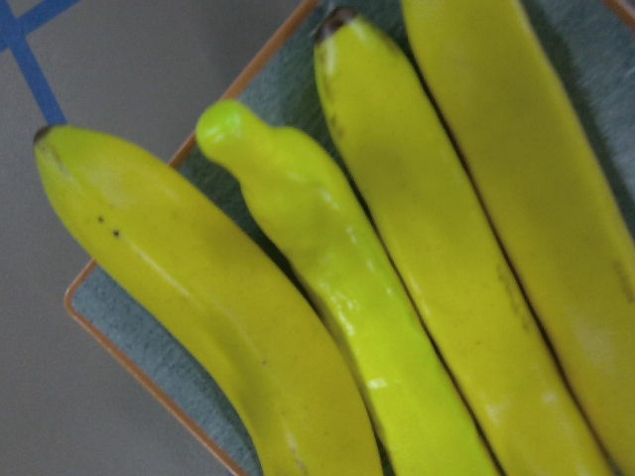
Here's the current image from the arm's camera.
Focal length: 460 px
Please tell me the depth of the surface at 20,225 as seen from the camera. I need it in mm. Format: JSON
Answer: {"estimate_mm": 241}
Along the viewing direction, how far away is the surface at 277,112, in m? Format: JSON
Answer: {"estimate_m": 0.168}
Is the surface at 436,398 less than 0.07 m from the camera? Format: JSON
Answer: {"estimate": false}
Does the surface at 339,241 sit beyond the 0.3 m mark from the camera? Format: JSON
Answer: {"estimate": false}
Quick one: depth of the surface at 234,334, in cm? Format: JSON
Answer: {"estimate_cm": 14.0}
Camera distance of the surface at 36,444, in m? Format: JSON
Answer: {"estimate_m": 0.253}
